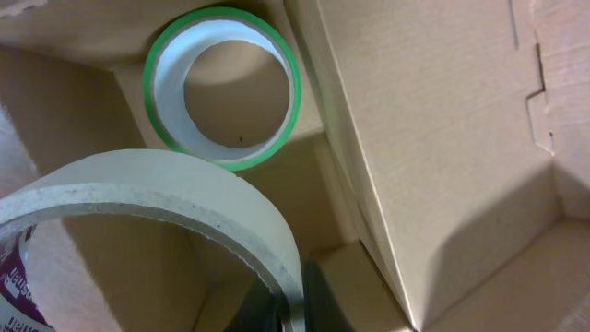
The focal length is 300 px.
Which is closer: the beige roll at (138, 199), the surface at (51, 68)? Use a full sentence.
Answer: Comparing how far the beige roll at (138, 199) and the surface at (51, 68) are from the camera, the nearer is the beige roll at (138, 199).
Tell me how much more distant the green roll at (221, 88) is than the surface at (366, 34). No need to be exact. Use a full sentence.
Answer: Taking the surface at (366, 34) as the reference, the green roll at (221, 88) is farther away by 0.09 m.
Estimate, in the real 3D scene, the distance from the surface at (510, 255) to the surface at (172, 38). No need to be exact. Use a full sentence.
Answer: The surface at (510, 255) and the surface at (172, 38) sit about 0.23 m from each other.
